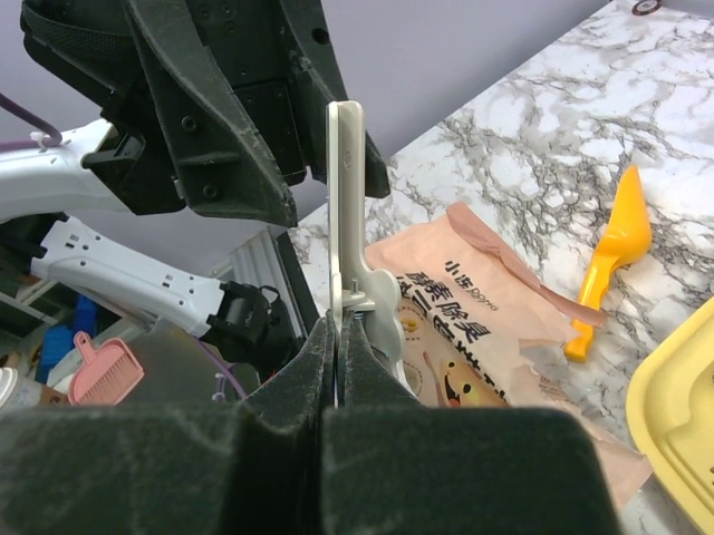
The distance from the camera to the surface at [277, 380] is 3.6 inches.
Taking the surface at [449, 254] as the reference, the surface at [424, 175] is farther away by 12.1 inches.
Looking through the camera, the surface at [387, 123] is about 31.0 inches away.
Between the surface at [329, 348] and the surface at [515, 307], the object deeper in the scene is the surface at [515, 307].
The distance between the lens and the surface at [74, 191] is 13.9 inches.
